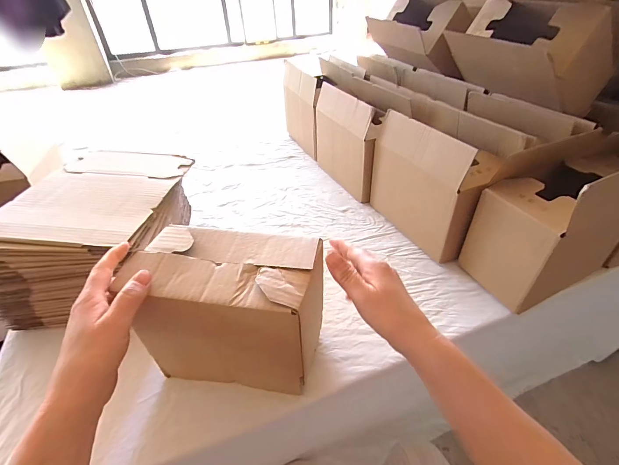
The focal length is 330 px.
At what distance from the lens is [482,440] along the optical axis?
27.1 cm

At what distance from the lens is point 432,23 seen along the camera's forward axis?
0.78 metres

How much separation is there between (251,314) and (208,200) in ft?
1.78

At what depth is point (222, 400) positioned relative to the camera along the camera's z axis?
434mm

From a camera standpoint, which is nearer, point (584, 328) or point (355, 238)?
point (355, 238)

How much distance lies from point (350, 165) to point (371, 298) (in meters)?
0.50

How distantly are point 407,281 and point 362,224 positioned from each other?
0.593ft

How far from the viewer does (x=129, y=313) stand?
0.29m

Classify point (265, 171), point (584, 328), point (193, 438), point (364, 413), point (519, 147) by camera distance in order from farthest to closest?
point (584, 328)
point (265, 171)
point (364, 413)
point (519, 147)
point (193, 438)

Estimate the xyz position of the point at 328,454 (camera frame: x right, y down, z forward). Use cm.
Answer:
(3.8, 44.0, 64.7)

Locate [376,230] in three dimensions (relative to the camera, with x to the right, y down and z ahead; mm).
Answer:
(143, -5, 698)

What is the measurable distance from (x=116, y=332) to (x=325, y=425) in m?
0.51

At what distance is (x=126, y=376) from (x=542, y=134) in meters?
0.81

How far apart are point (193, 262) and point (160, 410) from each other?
20.6cm

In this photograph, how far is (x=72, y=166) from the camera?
62.7 centimetres

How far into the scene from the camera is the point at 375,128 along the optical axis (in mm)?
701

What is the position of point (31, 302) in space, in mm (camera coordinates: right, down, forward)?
(-396, 100, 464)

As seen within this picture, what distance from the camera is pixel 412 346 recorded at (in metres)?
0.29

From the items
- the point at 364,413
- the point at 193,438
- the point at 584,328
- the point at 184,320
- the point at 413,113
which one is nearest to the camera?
the point at 184,320

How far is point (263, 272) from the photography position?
1.083ft

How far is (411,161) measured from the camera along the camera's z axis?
0.59 m

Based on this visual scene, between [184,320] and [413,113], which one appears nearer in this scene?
[184,320]

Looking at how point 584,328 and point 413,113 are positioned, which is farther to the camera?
point 584,328
